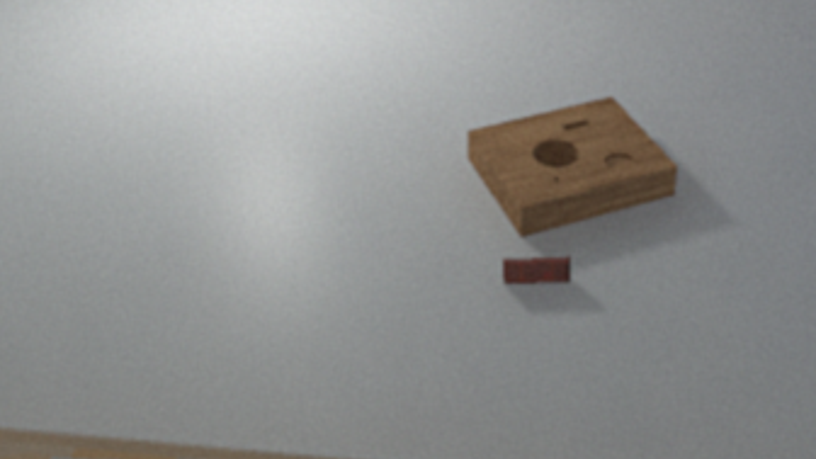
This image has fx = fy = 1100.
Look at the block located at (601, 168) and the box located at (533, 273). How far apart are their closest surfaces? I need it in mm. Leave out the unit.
61
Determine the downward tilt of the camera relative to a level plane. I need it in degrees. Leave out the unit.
39
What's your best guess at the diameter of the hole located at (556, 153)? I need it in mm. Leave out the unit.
50
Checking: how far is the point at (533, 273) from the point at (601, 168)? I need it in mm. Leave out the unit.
154
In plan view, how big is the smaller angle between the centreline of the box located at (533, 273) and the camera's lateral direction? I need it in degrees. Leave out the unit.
1
